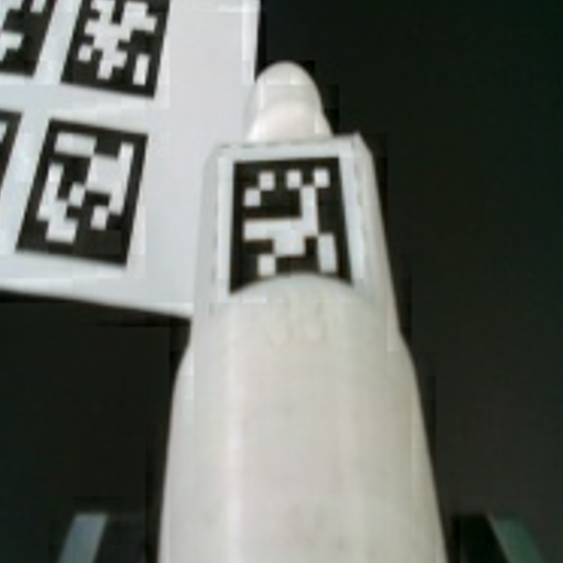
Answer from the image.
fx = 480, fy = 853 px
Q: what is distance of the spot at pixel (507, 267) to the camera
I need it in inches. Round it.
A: Estimated at 9 in.
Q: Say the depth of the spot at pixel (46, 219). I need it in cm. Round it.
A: 21 cm or so.
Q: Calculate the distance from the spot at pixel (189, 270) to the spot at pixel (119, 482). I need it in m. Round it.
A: I get 0.06 m.
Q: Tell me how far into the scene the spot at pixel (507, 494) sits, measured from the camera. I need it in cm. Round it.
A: 18 cm, roughly.
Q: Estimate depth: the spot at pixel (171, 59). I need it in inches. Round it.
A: It's about 10 in away.
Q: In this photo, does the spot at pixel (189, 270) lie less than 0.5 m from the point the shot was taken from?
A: yes
